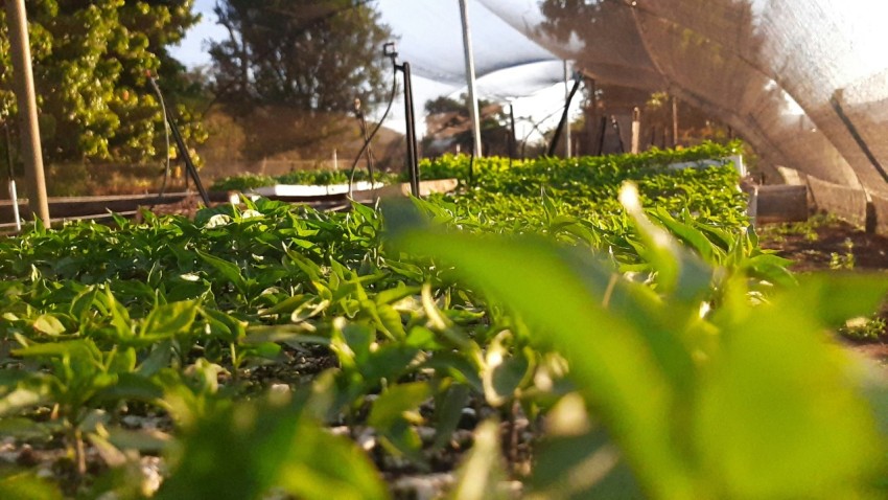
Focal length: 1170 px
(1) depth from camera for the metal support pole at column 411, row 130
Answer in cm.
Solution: approx. 449.2 cm
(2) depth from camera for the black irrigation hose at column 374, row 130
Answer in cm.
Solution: approx. 465.1 cm
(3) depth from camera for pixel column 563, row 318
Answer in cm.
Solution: approx. 179.6 cm
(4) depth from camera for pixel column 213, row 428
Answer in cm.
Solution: approx. 180.4 cm
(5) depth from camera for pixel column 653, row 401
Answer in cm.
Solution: approx. 180.7 cm
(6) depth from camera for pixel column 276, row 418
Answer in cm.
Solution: approx. 180.4 cm
